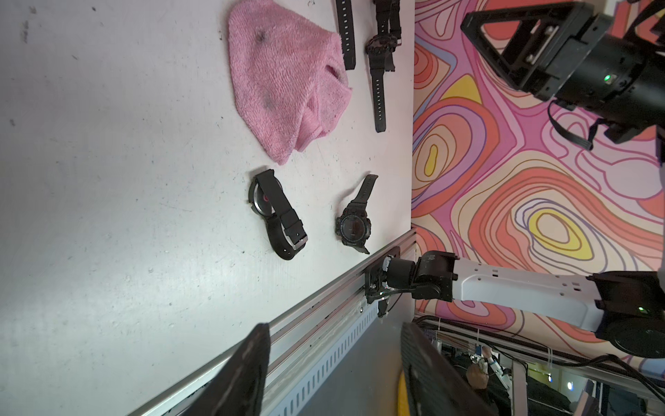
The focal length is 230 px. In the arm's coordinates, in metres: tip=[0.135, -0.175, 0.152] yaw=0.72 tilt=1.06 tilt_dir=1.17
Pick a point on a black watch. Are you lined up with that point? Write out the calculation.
Black watch: at (352, 224)
Going straight down, the gripper lands at: (170, 271)
Offset right in the image: about 0.226 m
Offset up in the image: about 0.005 m
Image right, in the arm's axes = (cos(yaw), sin(yaw)) = (cos(0.72), sin(0.72)) = (0.752, 0.659)
Image up, in the arm's axes = (-sin(yaw), cos(yaw)) = (-0.659, 0.752)
Move = offset right * image right + offset up * image up = 0.226 * (0.752, 0.659) + 0.005 * (-0.659, 0.752) = (0.167, 0.153) m
New position = tip + move = (0.135, -0.175) + (0.167, 0.153) = (0.302, -0.022) m
Length of the move = sqrt(0.167^2 + 0.153^2) = 0.226 m
Lined up (within 0.02 m)? 0.226 >= 0.02, so no
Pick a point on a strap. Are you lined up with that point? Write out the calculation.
Strap: at (345, 15)
Going straight down, the gripper lands at: (170, 271)
Offset right in the image: about 0.225 m
Offset up in the image: about 0.283 m
Image right, in the arm's axes = (cos(yaw), sin(yaw)) = (cos(0.72), sin(0.72)) = (0.752, 0.659)
Image up, in the arm's axes = (-sin(yaw), cos(yaw)) = (-0.659, 0.752)
Move = offset right * image right + offset up * image up = 0.225 * (0.752, 0.659) + 0.283 * (-0.659, 0.752) = (-0.017, 0.361) m
New position = tip + move = (0.135, -0.175) + (-0.017, 0.361) = (0.118, 0.186) m
Length of the move = sqrt((-0.017)^2 + 0.361^2) = 0.361 m
Lined up (within 0.02 m)? 0.361 >= 0.02, so no
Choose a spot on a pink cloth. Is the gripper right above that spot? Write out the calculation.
Pink cloth: at (292, 90)
Going straight down, the gripper lands at: (170, 271)
Offset right in the image: about 0.082 m
Offset up in the image: about 0.136 m
Image right, in the arm's axes = (cos(yaw), sin(yaw)) = (cos(0.72), sin(0.72)) = (0.752, 0.659)
Image up, in the arm's axes = (-sin(yaw), cos(yaw)) = (-0.659, 0.752)
Move = offset right * image right + offset up * image up = 0.082 * (0.752, 0.659) + 0.136 * (-0.659, 0.752) = (-0.028, 0.156) m
New position = tip + move = (0.135, -0.175) + (-0.028, 0.156) = (0.107, -0.019) m
Length of the move = sqrt((-0.028)^2 + 0.156^2) = 0.158 m
Lined up (within 0.02 m)? 0.158 >= 0.02, so no
